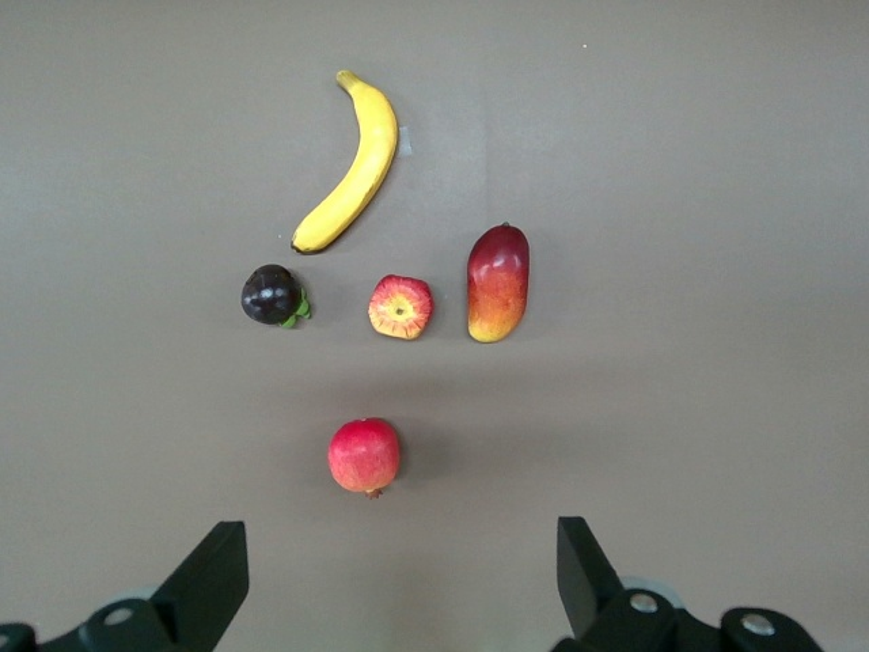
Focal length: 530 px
Dragging the mouse pointer from the dark red-and-yellow mango-like fruit @ x=498, y=261 to the banana @ x=350, y=196 in this image, which way would it move, right or left?
Answer:
left
Tap the banana @ x=350, y=196 on its left side, camera view. Does the banana @ x=350, y=196 end up closer or farther, relative to the dark red-and-yellow mango-like fruit @ x=498, y=261?
Answer:
closer
